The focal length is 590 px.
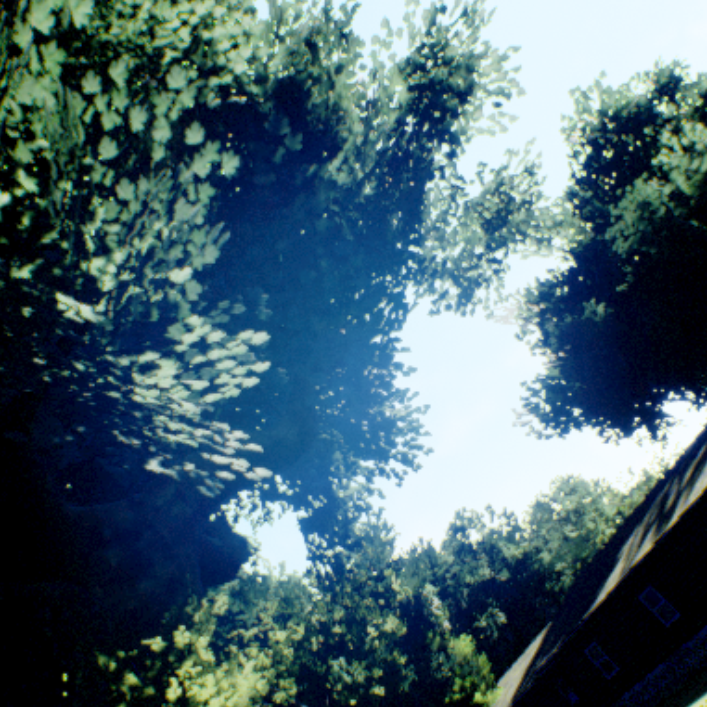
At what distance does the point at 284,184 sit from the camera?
26.2 metres

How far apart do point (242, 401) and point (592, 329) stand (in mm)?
20104

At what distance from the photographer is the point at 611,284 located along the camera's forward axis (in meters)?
35.7

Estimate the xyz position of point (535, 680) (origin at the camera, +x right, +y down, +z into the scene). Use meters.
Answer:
(11.17, 20.07, 34.31)

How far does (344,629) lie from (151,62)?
3531 cm

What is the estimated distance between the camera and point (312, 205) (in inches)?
788

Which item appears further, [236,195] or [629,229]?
[629,229]

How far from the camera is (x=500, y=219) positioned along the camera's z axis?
25253mm

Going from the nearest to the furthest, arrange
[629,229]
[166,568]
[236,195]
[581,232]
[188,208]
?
[188,208]
[166,568]
[236,195]
[629,229]
[581,232]

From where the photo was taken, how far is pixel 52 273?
1152 centimetres

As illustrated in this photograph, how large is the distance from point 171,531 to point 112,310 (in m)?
7.71

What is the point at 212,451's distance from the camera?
742 inches

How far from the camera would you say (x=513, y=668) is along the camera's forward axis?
4339 centimetres

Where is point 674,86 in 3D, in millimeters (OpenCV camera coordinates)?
(21093, -17410, 38765)

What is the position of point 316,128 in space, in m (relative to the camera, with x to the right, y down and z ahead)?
(-1.28, -8.15, 22.62)

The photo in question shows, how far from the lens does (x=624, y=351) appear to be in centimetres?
3447

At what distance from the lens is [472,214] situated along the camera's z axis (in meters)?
25.6

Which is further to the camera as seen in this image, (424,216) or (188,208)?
(424,216)

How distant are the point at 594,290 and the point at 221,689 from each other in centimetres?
3305

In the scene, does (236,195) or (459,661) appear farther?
(459,661)

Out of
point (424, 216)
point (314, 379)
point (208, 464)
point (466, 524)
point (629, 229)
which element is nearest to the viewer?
point (208, 464)

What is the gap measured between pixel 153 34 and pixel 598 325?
26795 millimetres

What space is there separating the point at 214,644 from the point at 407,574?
127 feet
